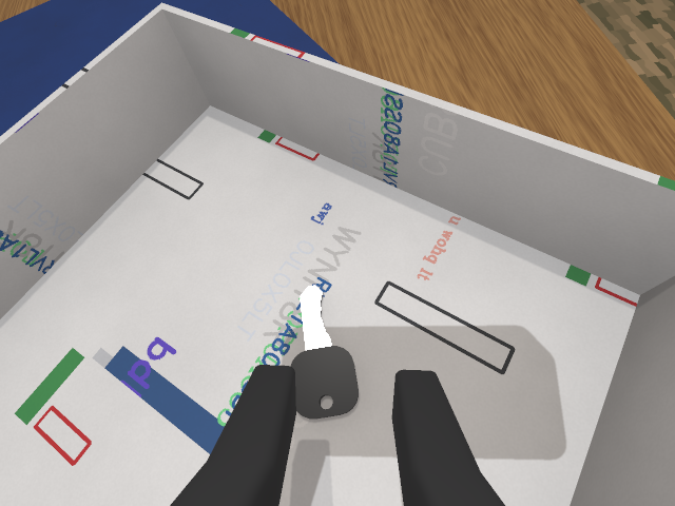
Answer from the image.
What is the depth value of the spot at (40,69)? Answer: About 20.3cm from the camera.
The spot at (152,428) is how far from the camera? Answer: 11.5cm, roughly.
the camera and the spot at (227,51) more than 20cm apart? Answer: no
